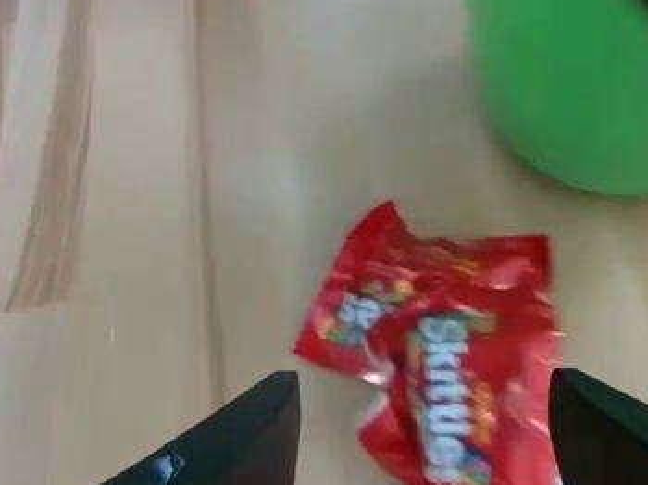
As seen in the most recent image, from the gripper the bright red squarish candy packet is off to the right.
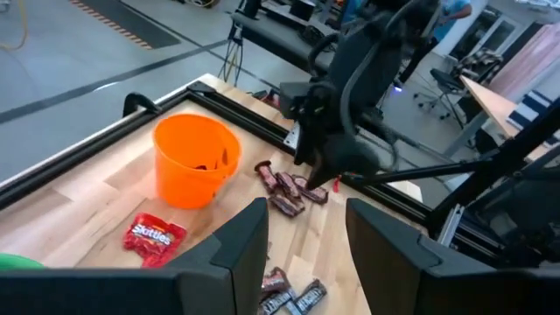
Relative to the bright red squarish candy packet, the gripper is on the right.
